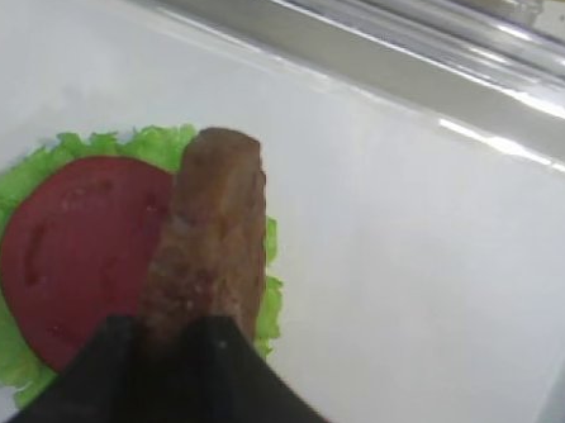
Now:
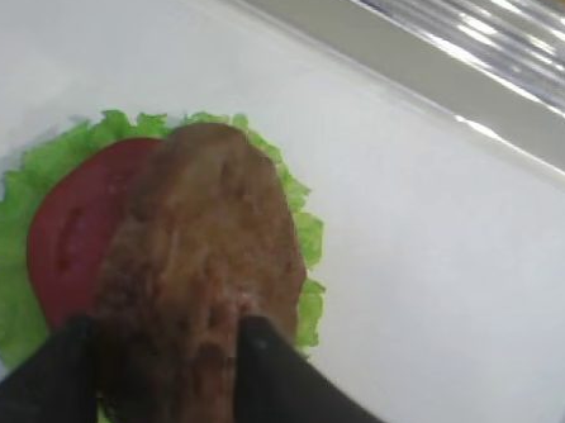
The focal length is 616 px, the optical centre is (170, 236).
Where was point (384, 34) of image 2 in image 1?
[322, 34]
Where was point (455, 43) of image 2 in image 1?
[388, 37]
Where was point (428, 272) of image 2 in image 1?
[395, 261]
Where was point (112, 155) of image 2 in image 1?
[67, 174]
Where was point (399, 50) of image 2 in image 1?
[340, 47]
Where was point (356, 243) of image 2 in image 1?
[320, 238]
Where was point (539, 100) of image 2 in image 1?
[483, 83]
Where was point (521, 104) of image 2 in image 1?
[468, 88]
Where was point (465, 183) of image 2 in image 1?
[425, 170]
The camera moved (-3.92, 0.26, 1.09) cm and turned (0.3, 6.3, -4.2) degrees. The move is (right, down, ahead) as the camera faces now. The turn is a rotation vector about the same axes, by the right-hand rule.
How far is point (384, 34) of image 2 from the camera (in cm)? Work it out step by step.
In image 1: (322, 34)
Lens distortion: small
Without the rotation = (322, 34) rotated by (-0.3, -6.3, 4.2) degrees = (265, 51)
Parallax in x = 265 − 384 = -119 px
Pixels from centre = 265 − 170 = 95 px
Depth = (focal length × move right − pixels from centre × move ahead) / parallax = (616 × (-3.92) − 95 × 1.09) / (-119) = (-2414.72 − 103.55) / (-119) = -2518.27 / (-119) = 21.2 cm
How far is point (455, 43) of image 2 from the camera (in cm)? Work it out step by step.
In image 1: (388, 37)
Lens distortion: small
Without the rotation = (388, 37) rotated by (-0.3, -6.3, 4.2) degrees = (327, 61)
Parallax in x = 327 − 455 = -128 px
Pixels from centre = 327 − 170 = 157 px
Depth = (focal length × move right − pixels from centre × move ahead) / parallax = (616 × (-3.92) − 157 × 1.09) / (-128) = (-2414.72 − 171.13) / (-128) = -2585.85 / (-128) = 20.2 cm
